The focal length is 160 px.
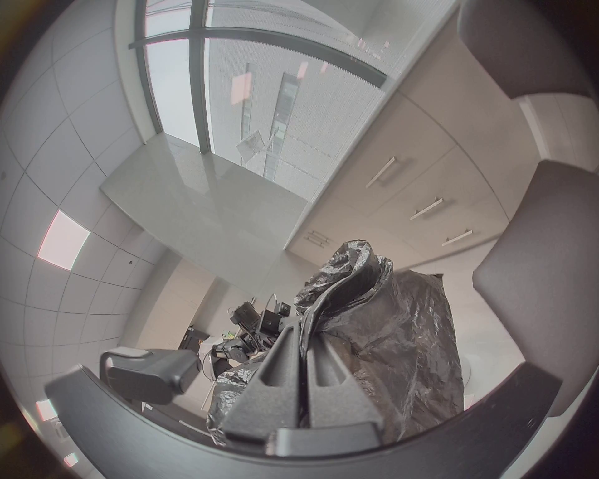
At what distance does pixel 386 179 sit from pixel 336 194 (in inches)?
8.28

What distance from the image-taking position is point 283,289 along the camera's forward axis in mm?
1207

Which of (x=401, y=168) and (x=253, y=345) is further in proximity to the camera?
(x=401, y=168)

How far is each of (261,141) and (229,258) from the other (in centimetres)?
94.9

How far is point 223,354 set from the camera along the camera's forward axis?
364 millimetres

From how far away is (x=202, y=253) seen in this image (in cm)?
110.7

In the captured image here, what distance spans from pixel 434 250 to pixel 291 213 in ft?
3.702

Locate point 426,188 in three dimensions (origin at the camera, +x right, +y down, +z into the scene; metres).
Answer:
(0.419, -0.167, 0.436)

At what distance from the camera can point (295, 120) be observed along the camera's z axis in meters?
0.927

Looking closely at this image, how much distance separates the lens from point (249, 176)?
1.464m

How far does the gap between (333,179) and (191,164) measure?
4.880 feet

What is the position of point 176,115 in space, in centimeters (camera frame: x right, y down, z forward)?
(-123.6, -124.6, 112.4)

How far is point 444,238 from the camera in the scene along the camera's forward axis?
55.7 centimetres

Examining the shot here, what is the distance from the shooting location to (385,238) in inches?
28.90

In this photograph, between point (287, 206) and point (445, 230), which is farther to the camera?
point (287, 206)

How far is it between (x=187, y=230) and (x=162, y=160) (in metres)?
0.901

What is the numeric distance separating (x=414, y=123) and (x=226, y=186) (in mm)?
1435

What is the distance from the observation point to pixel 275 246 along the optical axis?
1.304 metres

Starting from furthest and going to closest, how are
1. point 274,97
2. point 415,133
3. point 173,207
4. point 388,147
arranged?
1. point 173,207
2. point 274,97
3. point 388,147
4. point 415,133

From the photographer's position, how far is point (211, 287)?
2399mm

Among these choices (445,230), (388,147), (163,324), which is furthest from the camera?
(163,324)

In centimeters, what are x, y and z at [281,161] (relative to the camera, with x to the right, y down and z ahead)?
(-14.9, -65.2, 127.7)
